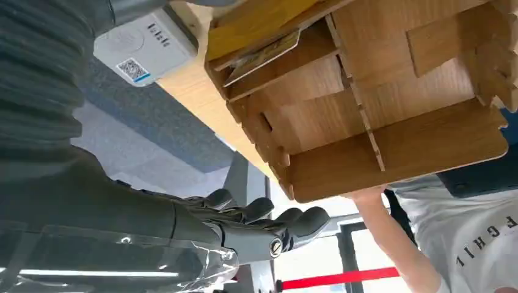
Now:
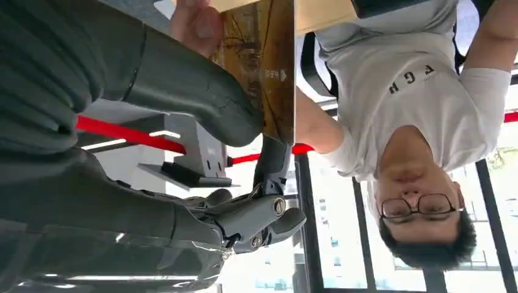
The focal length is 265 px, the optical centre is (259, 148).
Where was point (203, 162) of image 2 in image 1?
[255, 291]
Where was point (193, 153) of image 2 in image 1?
[245, 281]
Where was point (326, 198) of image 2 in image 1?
out of view
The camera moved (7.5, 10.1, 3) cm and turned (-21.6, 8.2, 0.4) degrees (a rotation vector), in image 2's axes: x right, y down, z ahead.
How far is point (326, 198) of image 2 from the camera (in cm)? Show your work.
Match in image 1: out of view, so can't triangulate
Depth ~ 355.8 cm
